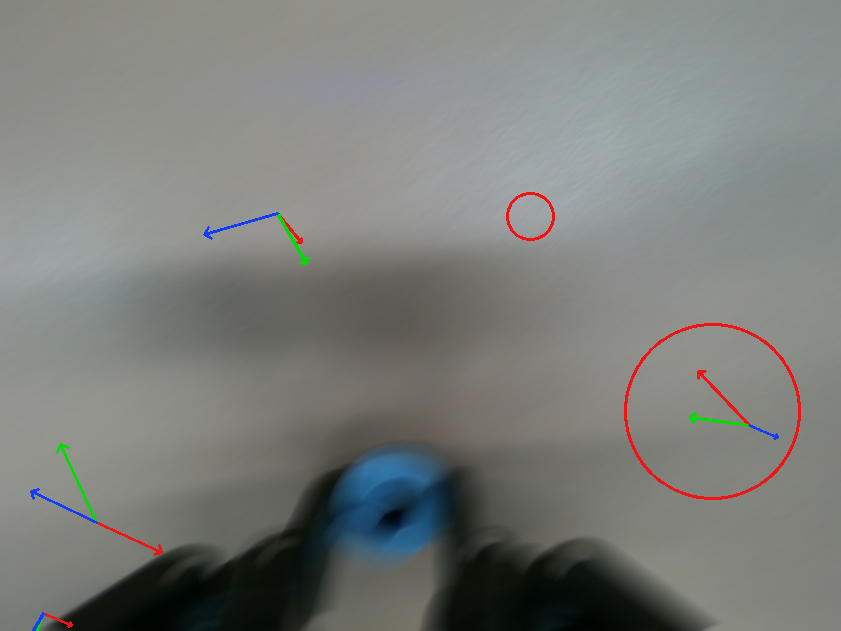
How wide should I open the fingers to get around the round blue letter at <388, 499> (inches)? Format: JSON {"result_in": 1.2}
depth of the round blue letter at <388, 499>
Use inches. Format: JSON {"result_in": 5.8}
